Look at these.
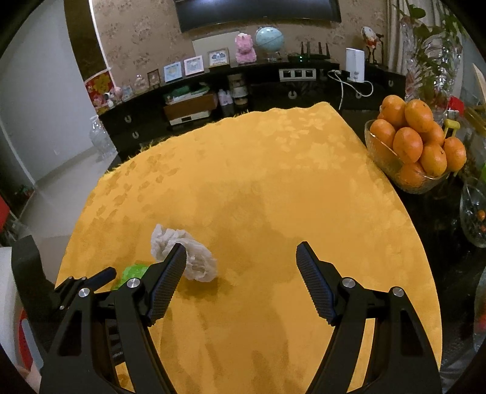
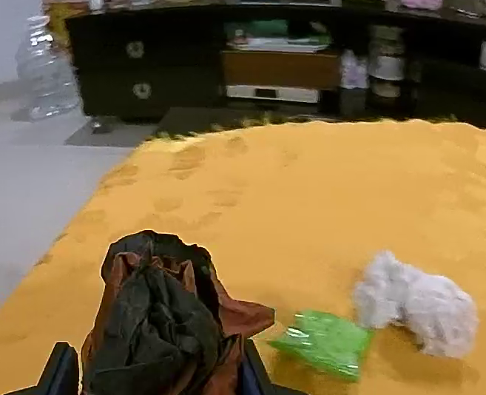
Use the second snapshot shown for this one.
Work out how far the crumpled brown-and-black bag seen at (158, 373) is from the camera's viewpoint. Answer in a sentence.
The crumpled brown-and-black bag seen at (158, 373) sits 9.0 cm from the camera.

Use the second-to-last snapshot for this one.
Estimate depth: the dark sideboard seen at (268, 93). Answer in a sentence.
The distance from the camera to the dark sideboard seen at (268, 93) comes out to 97.6 cm.

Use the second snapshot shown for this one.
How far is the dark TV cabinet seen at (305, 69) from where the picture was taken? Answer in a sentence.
The picture puts the dark TV cabinet seen at (305, 69) at a depth of 136.0 cm.

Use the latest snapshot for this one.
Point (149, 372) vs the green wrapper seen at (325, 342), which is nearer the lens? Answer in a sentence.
Weighing point (149, 372) against the green wrapper seen at (325, 342) for camera distance, the nearer is point (149, 372).

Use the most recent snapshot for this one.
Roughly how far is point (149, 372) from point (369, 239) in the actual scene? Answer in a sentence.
distance from point (149, 372) to point (369, 239) is roughly 31.5 cm

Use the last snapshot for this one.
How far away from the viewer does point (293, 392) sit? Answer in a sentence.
The camera depth at point (293, 392) is 9.4 cm.

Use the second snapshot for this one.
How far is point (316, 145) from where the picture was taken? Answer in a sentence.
The estimated depth of point (316, 145) from the camera is 53.0 cm.

